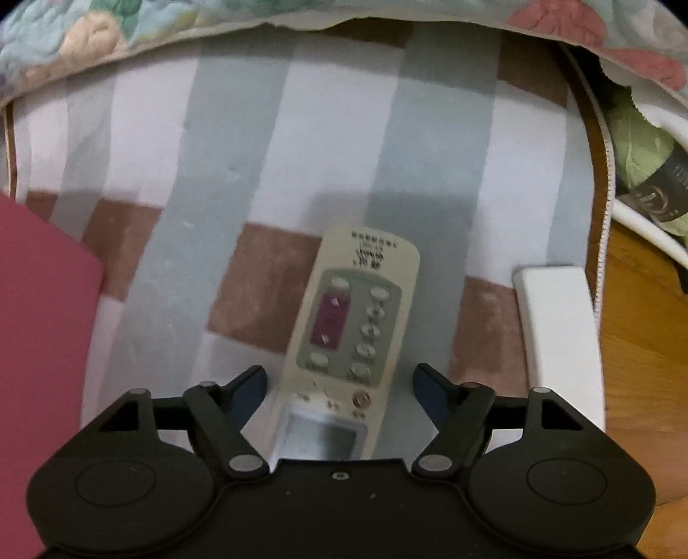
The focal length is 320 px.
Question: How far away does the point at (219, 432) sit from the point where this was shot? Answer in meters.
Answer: 0.067 m

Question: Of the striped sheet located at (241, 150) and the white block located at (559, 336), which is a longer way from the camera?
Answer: the striped sheet

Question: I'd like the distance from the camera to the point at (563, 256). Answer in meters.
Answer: 0.166 m

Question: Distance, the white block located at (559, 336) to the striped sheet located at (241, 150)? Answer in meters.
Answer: 0.212 m

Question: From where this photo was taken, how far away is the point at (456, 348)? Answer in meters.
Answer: 0.158 m

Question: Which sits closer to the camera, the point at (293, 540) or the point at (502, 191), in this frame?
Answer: the point at (293, 540)

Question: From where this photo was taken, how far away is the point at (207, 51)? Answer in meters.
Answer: 0.148 m

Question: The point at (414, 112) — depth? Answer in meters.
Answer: 0.162 m

